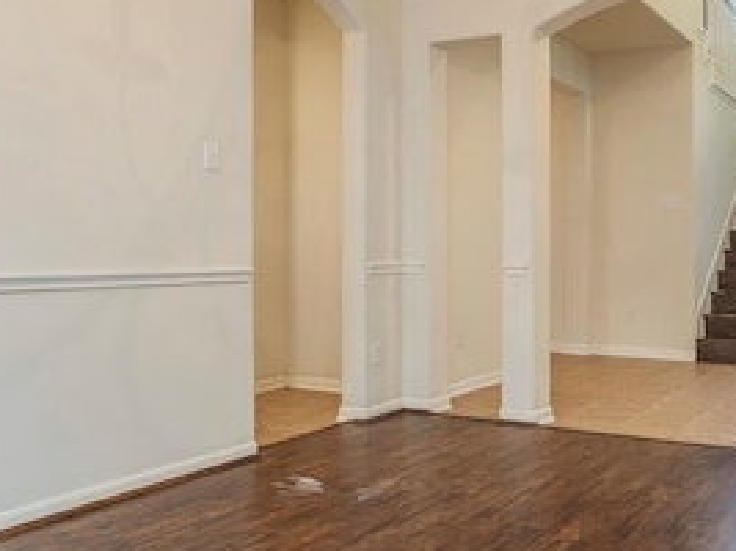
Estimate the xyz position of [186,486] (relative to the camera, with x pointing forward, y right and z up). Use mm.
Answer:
(3642, -736, -883)

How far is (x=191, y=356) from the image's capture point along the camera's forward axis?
3787 mm

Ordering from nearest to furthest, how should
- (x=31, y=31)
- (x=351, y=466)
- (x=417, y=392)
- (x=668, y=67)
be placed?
(x=31, y=31) < (x=351, y=466) < (x=417, y=392) < (x=668, y=67)

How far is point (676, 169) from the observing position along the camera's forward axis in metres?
6.87

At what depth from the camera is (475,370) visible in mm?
5750

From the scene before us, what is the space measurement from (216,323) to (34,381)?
87 cm

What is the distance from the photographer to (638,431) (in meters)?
4.32

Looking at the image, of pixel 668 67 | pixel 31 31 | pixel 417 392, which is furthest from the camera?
pixel 668 67

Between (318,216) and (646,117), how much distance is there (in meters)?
3.27

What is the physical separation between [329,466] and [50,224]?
158cm

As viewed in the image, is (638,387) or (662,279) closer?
(638,387)

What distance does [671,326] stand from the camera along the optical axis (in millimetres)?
6884

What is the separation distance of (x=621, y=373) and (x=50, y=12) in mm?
4719

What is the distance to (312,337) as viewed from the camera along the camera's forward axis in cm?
589

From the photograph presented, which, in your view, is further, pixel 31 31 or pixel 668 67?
pixel 668 67

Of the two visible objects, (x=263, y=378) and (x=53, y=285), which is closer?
(x=53, y=285)

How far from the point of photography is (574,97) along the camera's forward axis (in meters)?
7.25

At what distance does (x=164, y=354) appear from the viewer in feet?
12.0

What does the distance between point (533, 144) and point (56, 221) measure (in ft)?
8.33

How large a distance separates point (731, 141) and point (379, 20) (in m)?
4.76

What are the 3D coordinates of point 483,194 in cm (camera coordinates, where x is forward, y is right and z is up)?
(566, 84, 58)

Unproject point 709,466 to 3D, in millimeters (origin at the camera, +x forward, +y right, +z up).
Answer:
(3557, 1563, -873)

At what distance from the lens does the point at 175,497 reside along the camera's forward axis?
11.4ft
